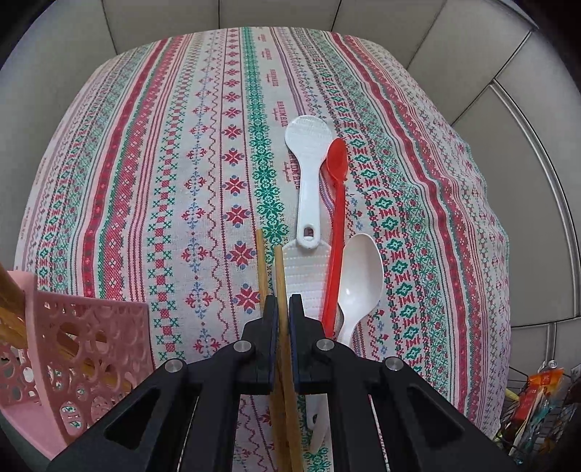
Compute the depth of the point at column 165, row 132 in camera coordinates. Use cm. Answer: about 17.1 cm
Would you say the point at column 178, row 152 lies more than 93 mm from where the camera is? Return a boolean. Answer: true
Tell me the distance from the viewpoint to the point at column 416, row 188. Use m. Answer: about 0.177 m
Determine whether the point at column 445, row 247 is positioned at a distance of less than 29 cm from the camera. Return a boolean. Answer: true
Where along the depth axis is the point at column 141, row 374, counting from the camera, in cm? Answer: about 9.9 cm
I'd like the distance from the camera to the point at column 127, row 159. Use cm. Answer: about 16.0 cm
